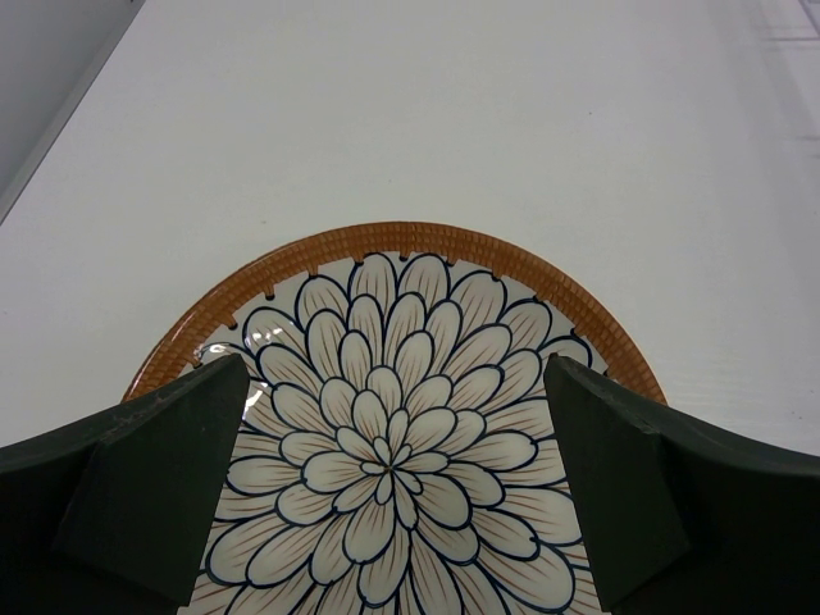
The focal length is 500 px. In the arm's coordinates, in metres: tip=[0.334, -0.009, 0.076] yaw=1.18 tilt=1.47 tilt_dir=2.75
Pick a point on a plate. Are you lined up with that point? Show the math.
Plate: pixel (397, 481)
Going straight down, the gripper lands at: (406, 444)
Offset right in the picture ≈ -0.003 m
Offset up in the picture ≈ -0.014 m
Picture right, in the arm's axes = (cos(yaw), sin(yaw)) = (cos(1.18), sin(1.18)) = (0.381, 0.925)
Picture up, in the arm's axes = (-sin(yaw), cos(yaw)) = (-0.925, 0.381)
Move = offset right · picture right + offset up · picture up = -0.003 · (0.381, 0.925) + (-0.014) · (-0.925, 0.381) = (0.012, -0.008) m
Target = tip + move = (0.334, -0.009) + (0.012, -0.008) = (0.346, -0.017) m
Distance to move = √(0.012² + (-0.008)²) = 0.014 m
Lined up (within 0.02 m)? 0.014 < 0.02, so yes
